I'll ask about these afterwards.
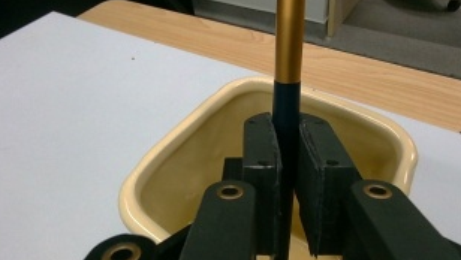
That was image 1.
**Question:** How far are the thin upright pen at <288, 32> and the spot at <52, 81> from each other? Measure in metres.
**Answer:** 0.342 m

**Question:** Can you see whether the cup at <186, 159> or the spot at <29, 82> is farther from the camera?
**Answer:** The spot at <29, 82>

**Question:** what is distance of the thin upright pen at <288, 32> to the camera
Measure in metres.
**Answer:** 0.083 m

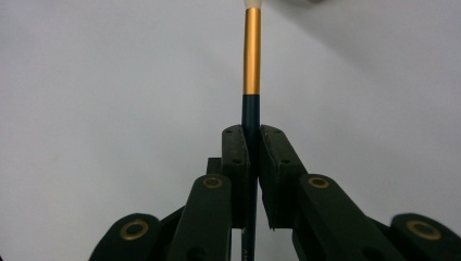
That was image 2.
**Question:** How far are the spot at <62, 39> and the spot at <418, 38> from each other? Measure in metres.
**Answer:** 0.292 m

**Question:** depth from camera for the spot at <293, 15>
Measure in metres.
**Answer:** 0.187 m

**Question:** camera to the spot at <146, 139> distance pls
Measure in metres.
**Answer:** 0.179 m

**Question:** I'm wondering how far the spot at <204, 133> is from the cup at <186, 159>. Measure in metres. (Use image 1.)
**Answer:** 0.013 m

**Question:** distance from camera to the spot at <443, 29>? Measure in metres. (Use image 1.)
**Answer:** 1.374 m

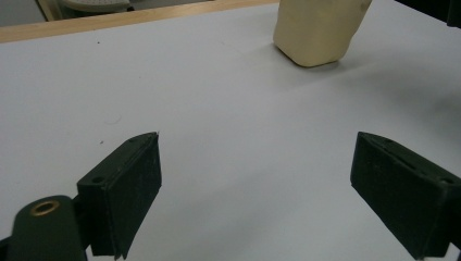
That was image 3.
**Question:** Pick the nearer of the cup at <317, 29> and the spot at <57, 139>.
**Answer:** The spot at <57, 139>

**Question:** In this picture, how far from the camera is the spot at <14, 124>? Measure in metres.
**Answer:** 0.210 m

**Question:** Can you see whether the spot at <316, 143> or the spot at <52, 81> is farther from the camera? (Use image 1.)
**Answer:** The spot at <52, 81>

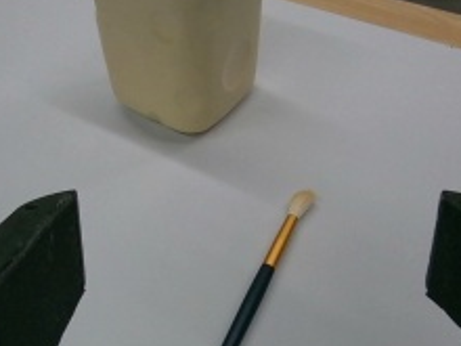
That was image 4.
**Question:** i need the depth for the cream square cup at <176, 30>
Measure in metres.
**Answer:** 0.234 m

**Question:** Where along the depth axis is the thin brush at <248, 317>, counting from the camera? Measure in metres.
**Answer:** 0.211 m

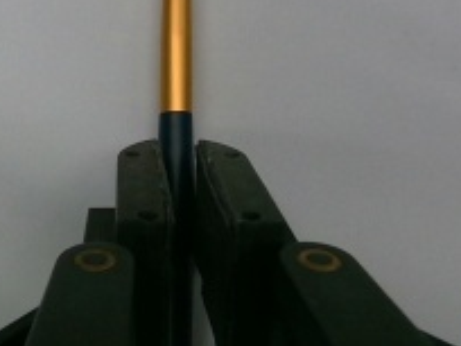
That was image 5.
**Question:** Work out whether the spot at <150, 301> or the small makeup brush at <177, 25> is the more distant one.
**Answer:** The small makeup brush at <177, 25>

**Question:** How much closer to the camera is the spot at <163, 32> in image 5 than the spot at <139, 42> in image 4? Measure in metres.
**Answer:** 0.144 m

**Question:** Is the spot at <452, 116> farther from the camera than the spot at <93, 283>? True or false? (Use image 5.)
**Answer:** True

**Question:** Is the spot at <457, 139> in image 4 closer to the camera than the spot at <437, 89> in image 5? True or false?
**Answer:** False

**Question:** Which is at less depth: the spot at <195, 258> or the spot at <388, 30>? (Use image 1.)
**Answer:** The spot at <195, 258>

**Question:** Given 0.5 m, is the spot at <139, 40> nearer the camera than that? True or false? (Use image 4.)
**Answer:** True

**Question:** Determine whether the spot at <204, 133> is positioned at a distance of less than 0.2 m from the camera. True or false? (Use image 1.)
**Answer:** True

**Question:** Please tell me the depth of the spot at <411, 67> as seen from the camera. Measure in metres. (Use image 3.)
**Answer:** 0.329 m

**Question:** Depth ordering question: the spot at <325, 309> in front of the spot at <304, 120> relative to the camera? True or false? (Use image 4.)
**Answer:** True

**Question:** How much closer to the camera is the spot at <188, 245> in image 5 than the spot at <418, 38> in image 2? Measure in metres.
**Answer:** 0.076 m

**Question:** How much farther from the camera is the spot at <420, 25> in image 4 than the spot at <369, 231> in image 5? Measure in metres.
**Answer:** 0.314 m

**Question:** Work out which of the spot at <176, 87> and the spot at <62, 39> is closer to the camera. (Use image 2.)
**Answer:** The spot at <176, 87>

